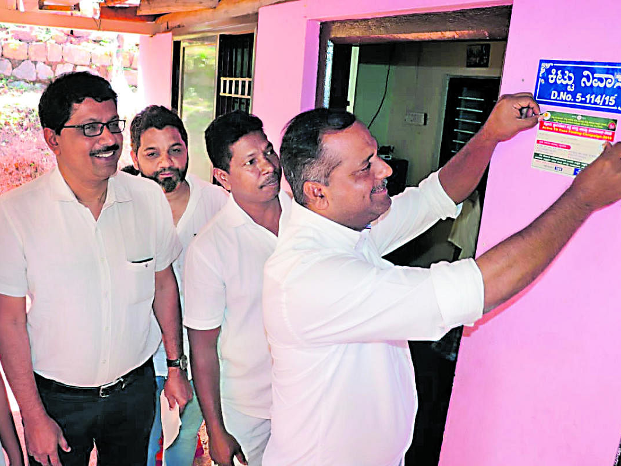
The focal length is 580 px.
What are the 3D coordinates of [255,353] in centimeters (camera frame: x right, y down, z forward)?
(-18, 39, 189)

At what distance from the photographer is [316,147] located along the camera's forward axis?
1.44 m

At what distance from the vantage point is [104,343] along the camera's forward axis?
1.89m

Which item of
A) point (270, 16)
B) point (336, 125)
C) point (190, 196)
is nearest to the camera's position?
point (336, 125)

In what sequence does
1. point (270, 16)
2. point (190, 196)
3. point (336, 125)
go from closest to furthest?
point (336, 125)
point (190, 196)
point (270, 16)

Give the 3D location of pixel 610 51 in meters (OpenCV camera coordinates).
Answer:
(0.78, -0.47, 1.53)

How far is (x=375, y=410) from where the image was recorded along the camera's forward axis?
1.48 m

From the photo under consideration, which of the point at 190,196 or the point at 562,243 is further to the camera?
the point at 190,196

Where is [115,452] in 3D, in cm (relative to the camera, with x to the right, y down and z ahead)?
(-69, 78, 205)

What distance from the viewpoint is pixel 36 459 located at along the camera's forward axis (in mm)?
1823

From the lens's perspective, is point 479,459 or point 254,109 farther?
point 254,109

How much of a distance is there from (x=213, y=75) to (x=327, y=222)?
11.0 ft

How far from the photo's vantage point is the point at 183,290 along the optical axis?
2.14 m

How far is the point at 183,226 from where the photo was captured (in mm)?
2451

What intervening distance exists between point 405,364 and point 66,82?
136 centimetres

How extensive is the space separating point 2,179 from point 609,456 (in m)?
7.54

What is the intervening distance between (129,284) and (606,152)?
1.45 m

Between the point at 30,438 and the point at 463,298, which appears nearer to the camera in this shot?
the point at 463,298

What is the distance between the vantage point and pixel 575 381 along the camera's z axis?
1688 mm

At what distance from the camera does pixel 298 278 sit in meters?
1.33

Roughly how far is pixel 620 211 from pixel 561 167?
0.68ft

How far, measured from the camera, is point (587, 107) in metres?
1.60

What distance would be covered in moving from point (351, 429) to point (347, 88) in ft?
6.85
